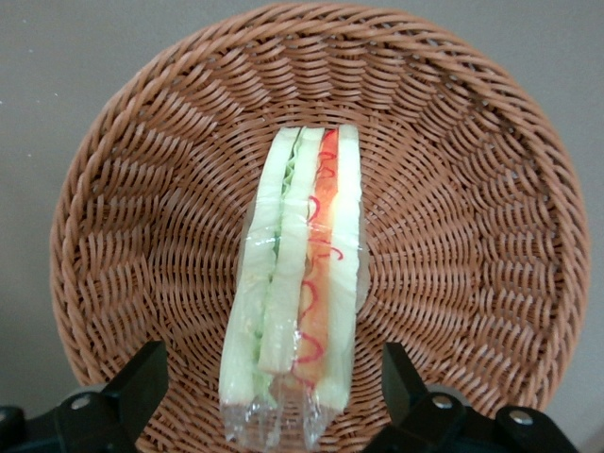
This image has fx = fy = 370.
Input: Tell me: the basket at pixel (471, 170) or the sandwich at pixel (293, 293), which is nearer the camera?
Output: sandwich
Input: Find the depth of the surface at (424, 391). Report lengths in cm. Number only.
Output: 11.4
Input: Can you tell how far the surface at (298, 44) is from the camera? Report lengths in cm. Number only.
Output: 18.7
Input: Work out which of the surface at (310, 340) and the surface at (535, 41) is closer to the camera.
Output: surface at (310, 340)
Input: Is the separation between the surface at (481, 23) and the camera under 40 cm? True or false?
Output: true
